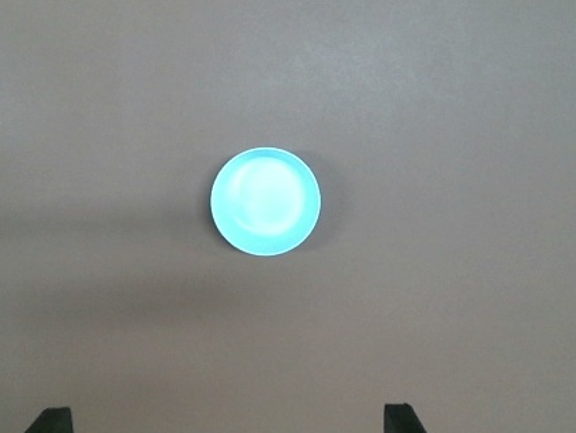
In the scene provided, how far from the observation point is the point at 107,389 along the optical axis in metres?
0.642

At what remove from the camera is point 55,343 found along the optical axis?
629 millimetres

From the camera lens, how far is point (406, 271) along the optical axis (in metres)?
0.634

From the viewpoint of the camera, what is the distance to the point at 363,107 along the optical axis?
1.968ft

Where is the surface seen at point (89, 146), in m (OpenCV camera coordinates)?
(-0.227, -0.079, 0.593)

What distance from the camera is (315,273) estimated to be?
0.630 metres

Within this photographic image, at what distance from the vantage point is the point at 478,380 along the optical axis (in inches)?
26.01

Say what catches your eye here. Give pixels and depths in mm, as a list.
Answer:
- blue bowl [264, 201]: 599 mm

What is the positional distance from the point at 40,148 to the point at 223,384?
1.165 ft

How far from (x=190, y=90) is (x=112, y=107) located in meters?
0.090

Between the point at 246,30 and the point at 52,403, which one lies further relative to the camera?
the point at 52,403

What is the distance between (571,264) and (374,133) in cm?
28.5

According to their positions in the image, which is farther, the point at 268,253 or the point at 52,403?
the point at 52,403

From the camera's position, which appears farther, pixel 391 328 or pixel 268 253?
pixel 391 328

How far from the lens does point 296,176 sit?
23.19 inches

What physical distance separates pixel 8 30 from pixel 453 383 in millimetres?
665

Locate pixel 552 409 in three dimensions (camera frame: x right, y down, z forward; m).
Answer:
(0.331, 0.242, 0.671)

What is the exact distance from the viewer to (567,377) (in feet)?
2.182
